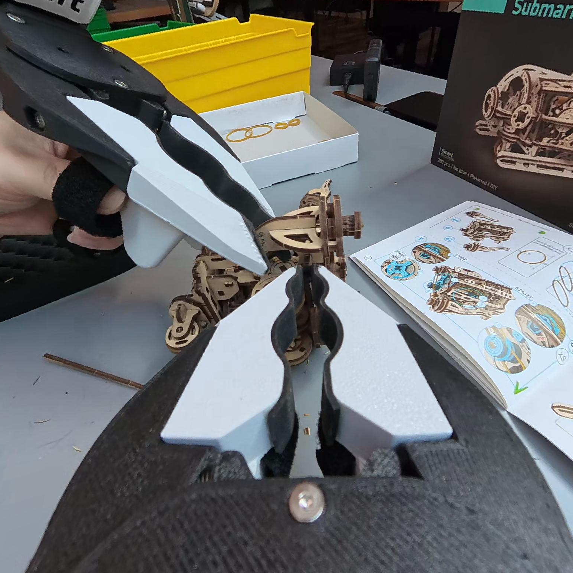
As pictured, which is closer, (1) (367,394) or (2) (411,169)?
(1) (367,394)

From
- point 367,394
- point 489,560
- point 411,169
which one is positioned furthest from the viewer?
point 411,169

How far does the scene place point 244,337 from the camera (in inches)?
3.64

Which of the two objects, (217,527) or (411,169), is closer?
(217,527)

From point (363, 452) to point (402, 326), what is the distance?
1.57 inches

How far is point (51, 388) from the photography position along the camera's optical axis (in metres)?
0.21

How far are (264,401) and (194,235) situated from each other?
8.5 centimetres

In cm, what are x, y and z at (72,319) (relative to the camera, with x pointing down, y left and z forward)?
(2.7, 16.7, 25.3)

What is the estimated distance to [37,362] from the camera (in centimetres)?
22.9

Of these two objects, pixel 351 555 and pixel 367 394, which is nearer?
pixel 351 555

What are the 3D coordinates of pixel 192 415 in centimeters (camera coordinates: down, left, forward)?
(3.0, 2.1, 7.0)

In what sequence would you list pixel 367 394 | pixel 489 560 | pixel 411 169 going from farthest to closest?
pixel 411 169, pixel 367 394, pixel 489 560

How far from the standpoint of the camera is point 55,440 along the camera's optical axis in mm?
188

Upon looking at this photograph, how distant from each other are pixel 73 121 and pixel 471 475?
0.16 m

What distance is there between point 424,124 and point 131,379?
0.48 meters

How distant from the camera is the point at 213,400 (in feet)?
0.24

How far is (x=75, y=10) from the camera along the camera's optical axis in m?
0.16

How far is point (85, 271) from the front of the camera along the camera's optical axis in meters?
0.27

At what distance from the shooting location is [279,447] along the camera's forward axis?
0.252ft

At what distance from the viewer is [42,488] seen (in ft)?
0.56

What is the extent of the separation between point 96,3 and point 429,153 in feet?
1.09

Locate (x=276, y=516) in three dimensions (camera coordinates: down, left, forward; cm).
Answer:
(3.7, 0.1, 4.8)

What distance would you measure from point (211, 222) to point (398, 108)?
46.2 cm
